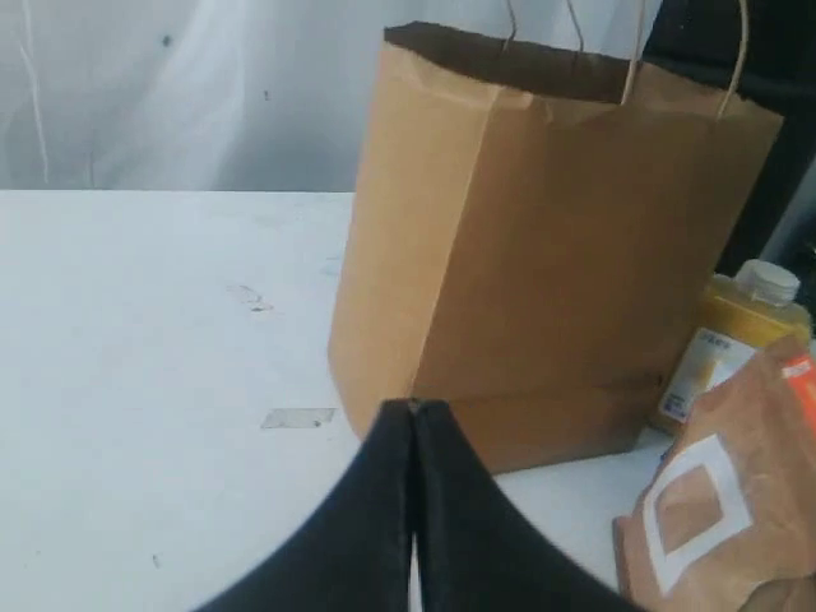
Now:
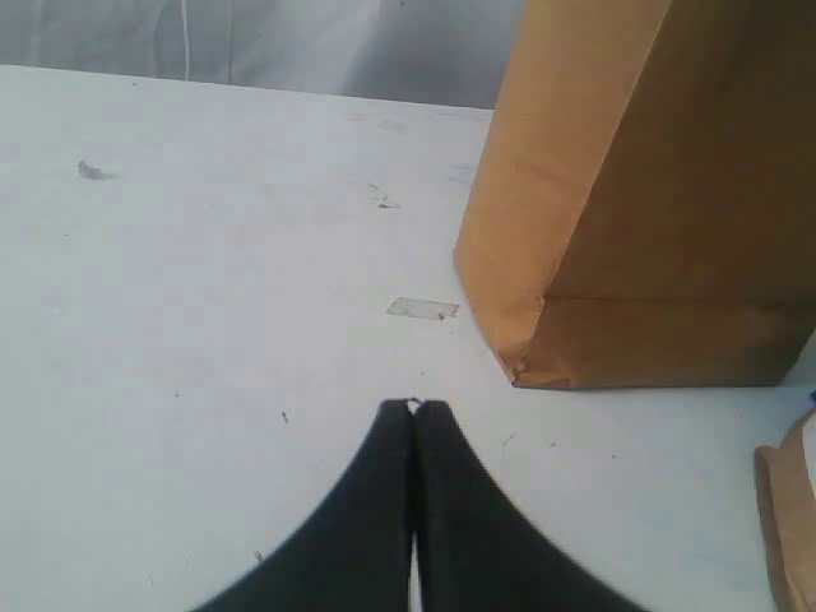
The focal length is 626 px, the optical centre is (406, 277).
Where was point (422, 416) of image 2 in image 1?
on the gripper
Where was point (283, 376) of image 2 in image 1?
[152, 518]
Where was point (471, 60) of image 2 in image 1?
[339, 147]
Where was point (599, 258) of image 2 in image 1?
[453, 366]
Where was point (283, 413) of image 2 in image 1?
[154, 556]
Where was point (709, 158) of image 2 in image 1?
[535, 275]
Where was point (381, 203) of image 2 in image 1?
[255, 306]
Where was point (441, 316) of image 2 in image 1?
[317, 423]
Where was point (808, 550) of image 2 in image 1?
out of view
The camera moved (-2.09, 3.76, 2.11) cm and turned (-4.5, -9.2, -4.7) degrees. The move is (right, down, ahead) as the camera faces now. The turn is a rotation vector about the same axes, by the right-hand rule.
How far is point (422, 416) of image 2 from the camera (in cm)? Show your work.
Same point in image 1: it moves with the camera, so can't triangulate
Depth by eye ≈ 10.8 cm
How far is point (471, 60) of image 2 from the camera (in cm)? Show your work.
Same point in image 1: (339, 147)
Lens distortion: small
Corrected for the turn = (339, 147) rotated by (4.5, 9.2, 4.7) degrees = (453, 94)
Shift in y = 94 - 60 = 34 px
Pixels from centre = 94 - 277 = -183 px
Depth = (focal length × move down - pixels from centre × move ahead) / shift = (626 × 3.76 - (-183) × 2.11) / 34 = (2353.76 - (-386.13)) / 34 = 2739.89 / 34 = 80.6 cm
